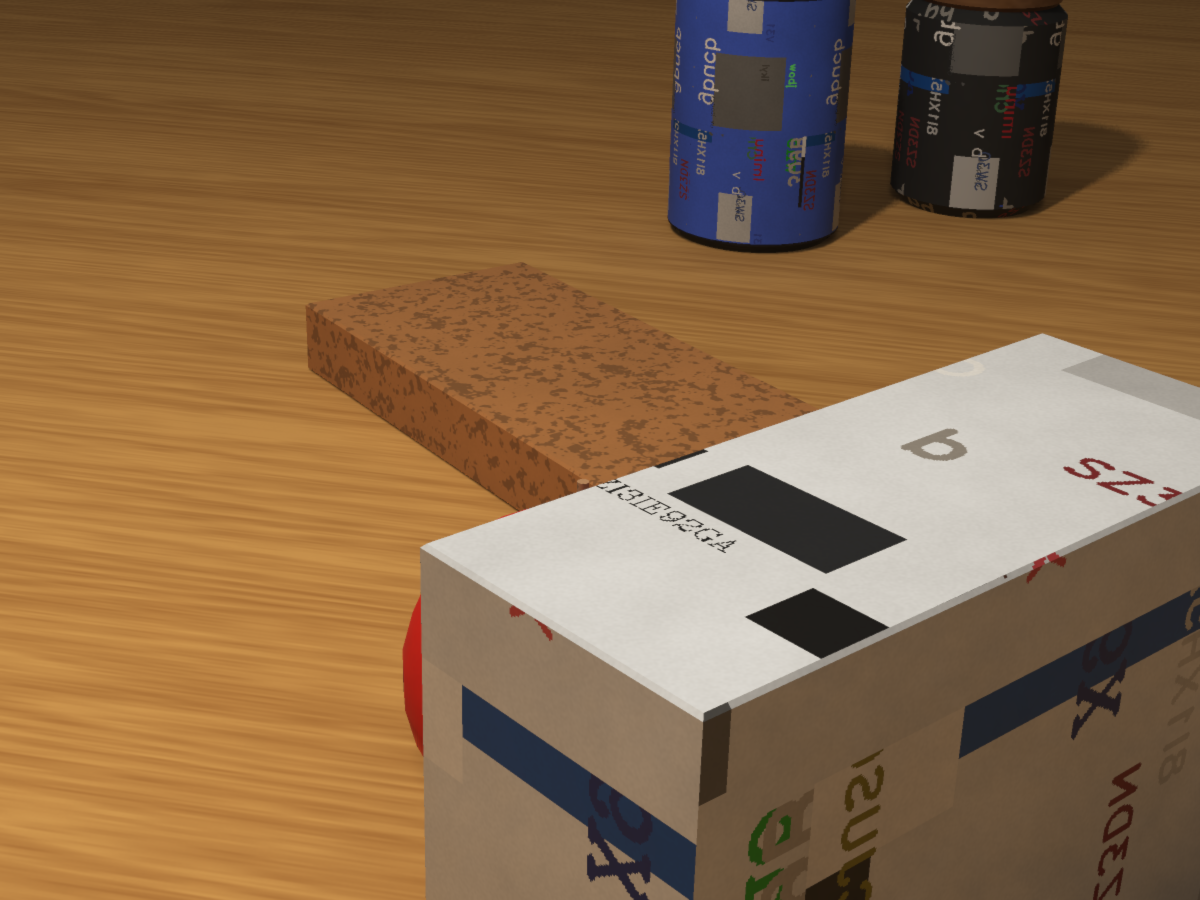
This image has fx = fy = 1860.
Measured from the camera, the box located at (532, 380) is 580 mm away.
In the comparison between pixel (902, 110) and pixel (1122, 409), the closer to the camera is pixel (1122, 409).
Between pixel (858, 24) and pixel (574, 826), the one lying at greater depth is pixel (858, 24).
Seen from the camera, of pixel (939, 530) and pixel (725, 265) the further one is pixel (725, 265).
